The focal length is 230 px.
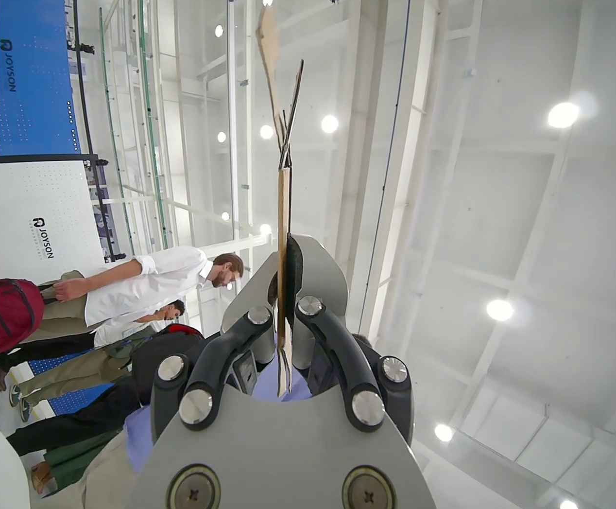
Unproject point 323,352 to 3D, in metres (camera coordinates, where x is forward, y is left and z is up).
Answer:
(0.081, -0.004, -0.034)

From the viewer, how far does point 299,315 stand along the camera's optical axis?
0.276ft

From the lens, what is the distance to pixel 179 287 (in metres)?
1.313

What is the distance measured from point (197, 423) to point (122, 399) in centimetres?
229.3

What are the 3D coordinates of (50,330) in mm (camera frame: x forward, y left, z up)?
(1005, 1253, -376)

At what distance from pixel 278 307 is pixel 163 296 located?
56.47 inches

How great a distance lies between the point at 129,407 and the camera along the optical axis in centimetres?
160.1

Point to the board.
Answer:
(282,206)

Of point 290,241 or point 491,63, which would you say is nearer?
point 290,241

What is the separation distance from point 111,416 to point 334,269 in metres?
2.302

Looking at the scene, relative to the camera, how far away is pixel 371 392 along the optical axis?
6.3cm

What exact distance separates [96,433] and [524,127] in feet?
15.782

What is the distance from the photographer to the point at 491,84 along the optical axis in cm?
250.1

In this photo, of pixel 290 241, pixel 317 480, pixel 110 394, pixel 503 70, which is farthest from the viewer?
pixel 503 70

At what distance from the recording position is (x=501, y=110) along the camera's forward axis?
2528 millimetres

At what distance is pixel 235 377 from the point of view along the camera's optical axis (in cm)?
7.3

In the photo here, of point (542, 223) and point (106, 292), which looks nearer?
point (106, 292)

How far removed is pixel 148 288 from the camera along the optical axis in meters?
1.192
